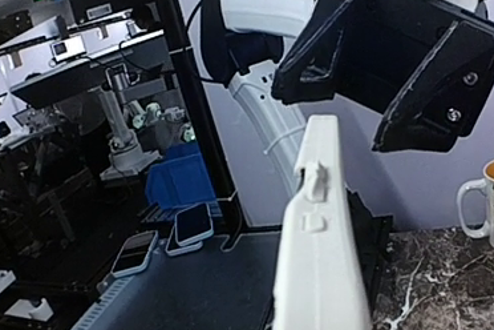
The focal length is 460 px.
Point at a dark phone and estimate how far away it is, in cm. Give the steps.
Pixel: (194, 221)
Edge pixels: (174, 229), (210, 217)
Apparent span = sqrt((210 - 174)^2 + (229 - 217)^2) = 38 px
Actual span ≈ 7.8 cm
Depth = focal length * actual span / apparent span = 460 * 7.8 / 38 = 94.4 cm
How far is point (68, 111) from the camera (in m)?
3.351
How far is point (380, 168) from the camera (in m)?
0.747
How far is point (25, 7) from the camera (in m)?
4.200
